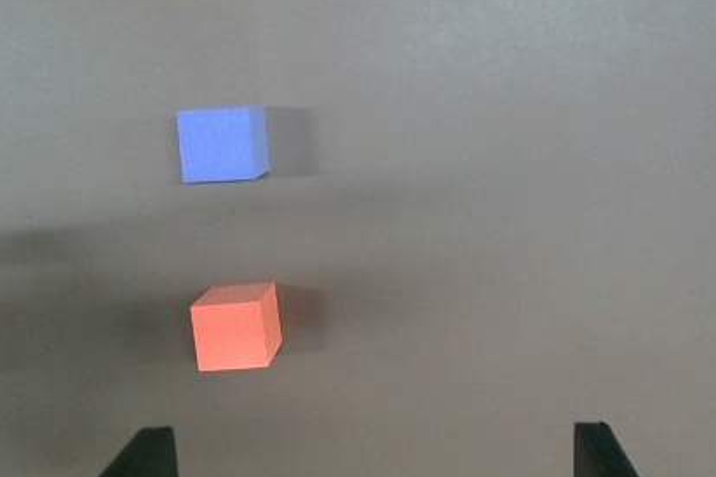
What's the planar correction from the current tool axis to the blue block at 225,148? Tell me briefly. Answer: Move 5.8 inches left and 1.9 inches up.
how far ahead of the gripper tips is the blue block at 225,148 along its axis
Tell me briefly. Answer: Still 15.9 inches.
